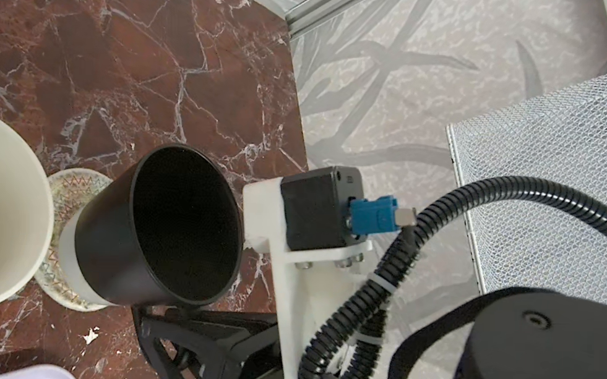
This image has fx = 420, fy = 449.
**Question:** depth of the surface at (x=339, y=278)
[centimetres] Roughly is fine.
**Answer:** Looks like 18 cm.

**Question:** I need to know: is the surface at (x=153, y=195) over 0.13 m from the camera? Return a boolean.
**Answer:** true

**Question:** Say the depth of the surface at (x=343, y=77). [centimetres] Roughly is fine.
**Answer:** Looks like 74 cm.

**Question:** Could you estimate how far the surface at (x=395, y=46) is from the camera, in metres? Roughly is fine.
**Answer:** Roughly 0.70 m.

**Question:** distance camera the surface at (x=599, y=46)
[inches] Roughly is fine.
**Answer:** Somewhere near 23 in.

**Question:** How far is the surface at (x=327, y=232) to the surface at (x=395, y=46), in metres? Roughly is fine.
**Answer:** I'd say 0.58 m.

